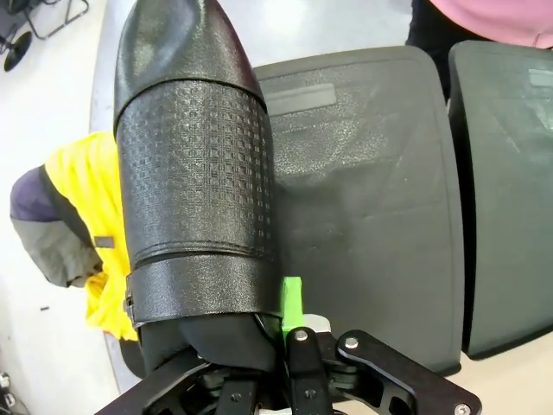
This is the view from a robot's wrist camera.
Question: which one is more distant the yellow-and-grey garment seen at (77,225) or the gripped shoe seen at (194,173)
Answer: the yellow-and-grey garment

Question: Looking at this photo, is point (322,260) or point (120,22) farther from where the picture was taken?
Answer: point (120,22)

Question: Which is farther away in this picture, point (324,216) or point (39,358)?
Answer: point (39,358)

